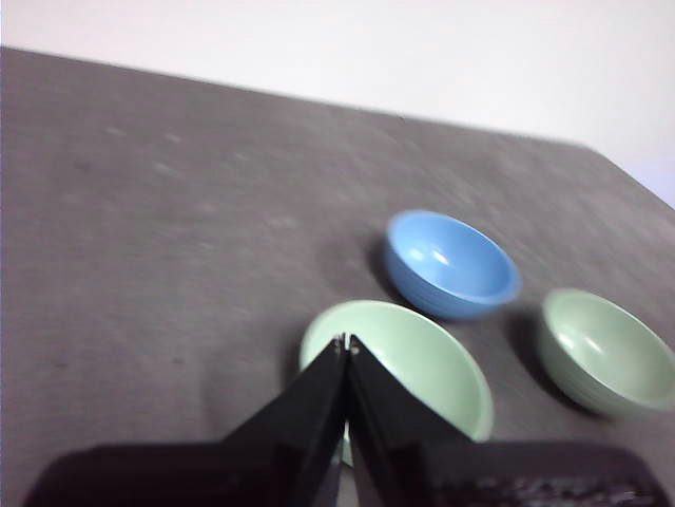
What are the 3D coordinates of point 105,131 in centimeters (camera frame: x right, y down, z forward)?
(-27.0, -13.9, 54.4)

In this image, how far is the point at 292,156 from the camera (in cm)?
64.1

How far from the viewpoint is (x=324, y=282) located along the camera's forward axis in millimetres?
464

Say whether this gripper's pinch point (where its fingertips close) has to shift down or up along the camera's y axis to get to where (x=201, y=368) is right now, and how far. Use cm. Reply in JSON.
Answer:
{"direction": "down", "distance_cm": 5.6}

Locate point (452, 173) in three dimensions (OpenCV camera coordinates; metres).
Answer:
(0.173, -0.129, 0.769)

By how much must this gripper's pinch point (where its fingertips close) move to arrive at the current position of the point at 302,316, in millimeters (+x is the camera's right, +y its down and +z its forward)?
(-38, 28, 288)

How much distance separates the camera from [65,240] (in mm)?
400

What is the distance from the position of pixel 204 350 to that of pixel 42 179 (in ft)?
0.80

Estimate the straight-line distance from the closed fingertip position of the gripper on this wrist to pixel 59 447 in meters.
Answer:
0.23

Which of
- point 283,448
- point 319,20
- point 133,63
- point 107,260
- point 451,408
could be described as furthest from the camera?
point 319,20

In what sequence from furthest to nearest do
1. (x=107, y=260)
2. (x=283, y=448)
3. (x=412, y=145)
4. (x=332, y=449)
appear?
(x=412, y=145)
(x=107, y=260)
(x=332, y=449)
(x=283, y=448)

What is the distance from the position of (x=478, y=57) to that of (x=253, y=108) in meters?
0.44

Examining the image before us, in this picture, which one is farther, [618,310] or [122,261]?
[618,310]

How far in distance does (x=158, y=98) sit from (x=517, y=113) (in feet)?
2.31

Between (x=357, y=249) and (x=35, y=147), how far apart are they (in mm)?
342

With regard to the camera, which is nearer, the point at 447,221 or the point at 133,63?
the point at 447,221

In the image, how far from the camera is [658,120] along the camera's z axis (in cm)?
113.6

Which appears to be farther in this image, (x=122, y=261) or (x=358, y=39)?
(x=358, y=39)

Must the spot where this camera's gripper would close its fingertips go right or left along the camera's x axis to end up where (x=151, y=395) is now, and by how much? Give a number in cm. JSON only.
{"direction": "left", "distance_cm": 12.9}

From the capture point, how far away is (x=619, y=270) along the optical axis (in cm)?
69.4

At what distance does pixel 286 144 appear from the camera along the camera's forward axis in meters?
0.66

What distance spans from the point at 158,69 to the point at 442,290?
0.56 meters

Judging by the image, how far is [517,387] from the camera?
0.44m

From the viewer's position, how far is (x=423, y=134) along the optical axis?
34.01 inches

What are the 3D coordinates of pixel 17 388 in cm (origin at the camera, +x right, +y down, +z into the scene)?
(-20.2, 8.2, 29.5)

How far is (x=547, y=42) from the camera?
0.90m

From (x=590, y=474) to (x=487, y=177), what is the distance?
0.79 meters
